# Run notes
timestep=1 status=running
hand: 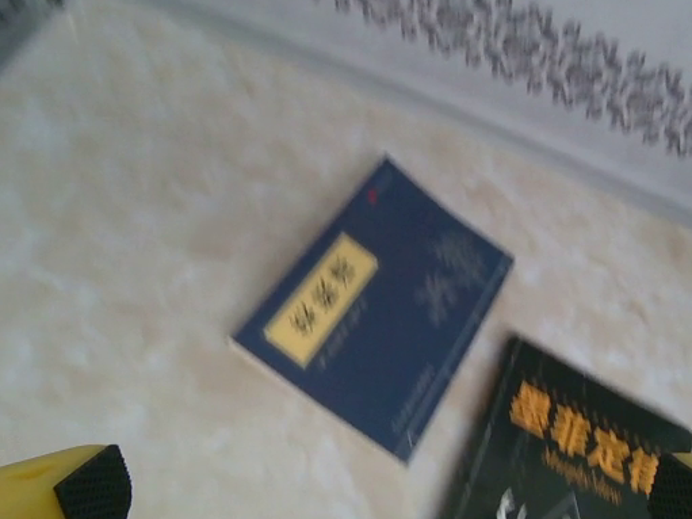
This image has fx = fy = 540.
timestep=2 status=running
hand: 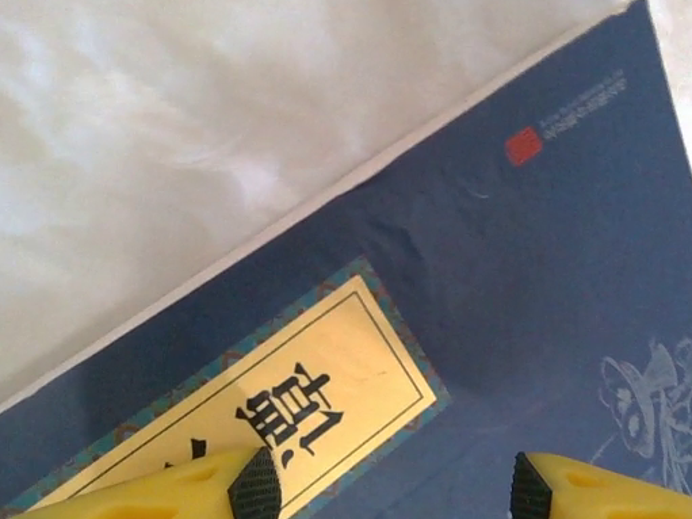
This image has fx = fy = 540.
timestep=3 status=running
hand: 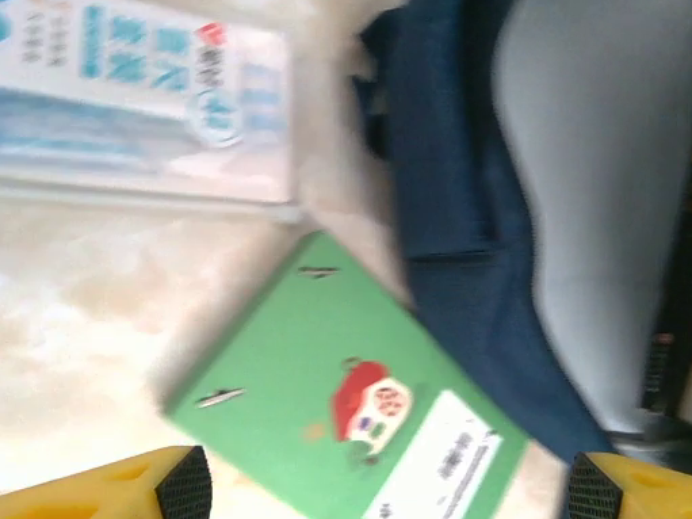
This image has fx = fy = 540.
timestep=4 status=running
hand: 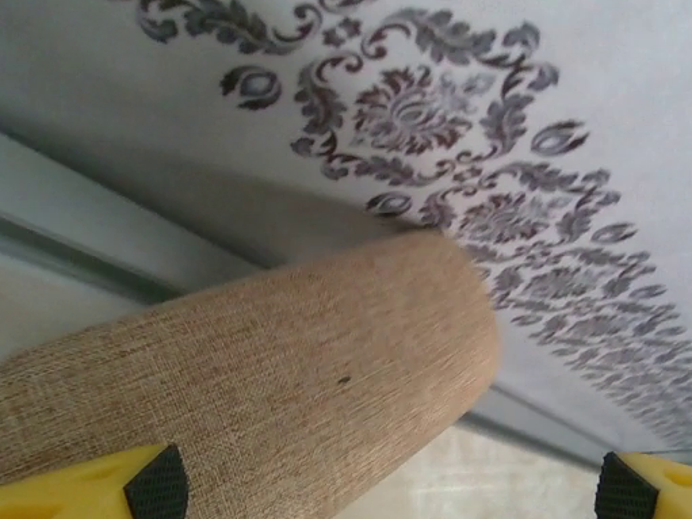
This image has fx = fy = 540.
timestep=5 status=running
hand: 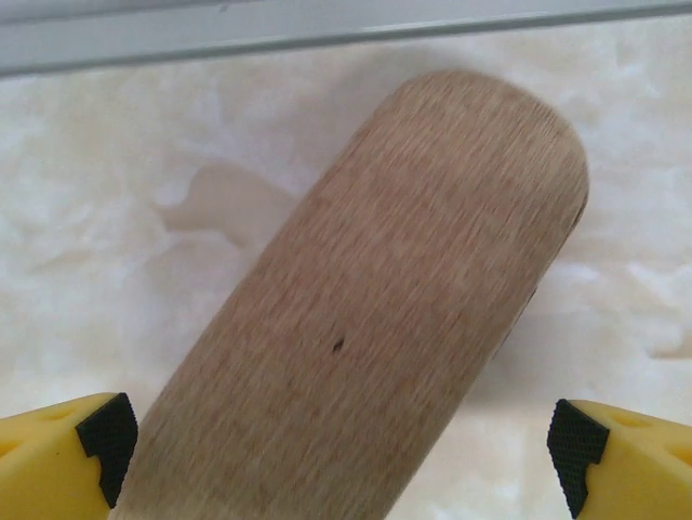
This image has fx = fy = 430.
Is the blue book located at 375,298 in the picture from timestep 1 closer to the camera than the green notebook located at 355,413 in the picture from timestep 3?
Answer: no
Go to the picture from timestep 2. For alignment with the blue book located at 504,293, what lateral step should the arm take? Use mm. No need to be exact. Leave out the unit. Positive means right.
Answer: 24
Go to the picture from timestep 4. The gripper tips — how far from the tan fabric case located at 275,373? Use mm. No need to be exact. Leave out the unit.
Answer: 40
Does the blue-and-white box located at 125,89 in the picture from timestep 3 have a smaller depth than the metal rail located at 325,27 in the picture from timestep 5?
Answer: no
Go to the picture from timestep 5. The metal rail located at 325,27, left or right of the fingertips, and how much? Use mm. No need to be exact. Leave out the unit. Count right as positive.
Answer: -7
